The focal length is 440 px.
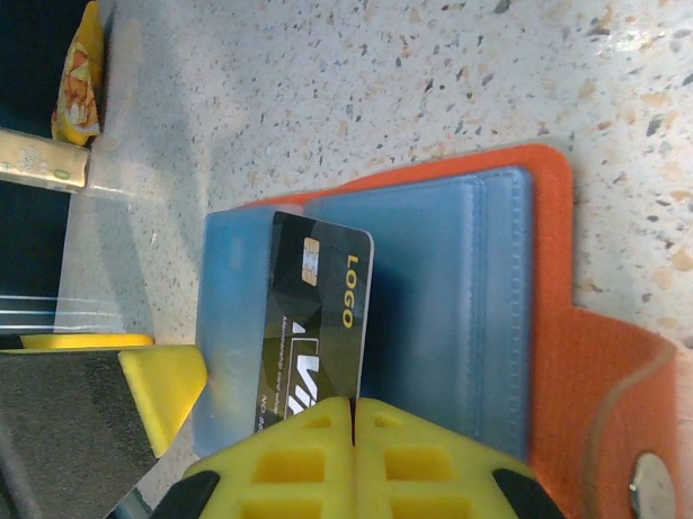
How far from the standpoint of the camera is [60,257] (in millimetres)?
577

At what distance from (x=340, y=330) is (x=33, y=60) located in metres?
0.663

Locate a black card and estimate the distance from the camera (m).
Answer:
(319, 313), 0.099 m

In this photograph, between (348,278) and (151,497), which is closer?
(348,278)

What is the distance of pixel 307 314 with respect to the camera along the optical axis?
103 millimetres

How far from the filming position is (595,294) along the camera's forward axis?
0.076 m

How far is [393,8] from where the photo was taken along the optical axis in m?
0.124

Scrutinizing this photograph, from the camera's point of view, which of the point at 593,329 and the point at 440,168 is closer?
the point at 593,329

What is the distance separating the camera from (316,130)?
146mm

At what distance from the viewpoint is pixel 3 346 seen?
205 millimetres

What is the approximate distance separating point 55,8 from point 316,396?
696 mm

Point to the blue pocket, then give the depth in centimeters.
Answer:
(438,291), 8.9 centimeters

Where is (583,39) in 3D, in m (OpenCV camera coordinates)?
(0.044, -0.041, 0.082)

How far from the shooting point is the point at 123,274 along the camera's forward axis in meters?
0.309

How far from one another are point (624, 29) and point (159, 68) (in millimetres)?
295

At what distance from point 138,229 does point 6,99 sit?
41.2 cm

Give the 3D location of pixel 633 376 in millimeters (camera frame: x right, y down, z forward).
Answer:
(45, 19, 69)

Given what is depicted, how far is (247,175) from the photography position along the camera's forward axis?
7.09 inches

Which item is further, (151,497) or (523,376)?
(151,497)
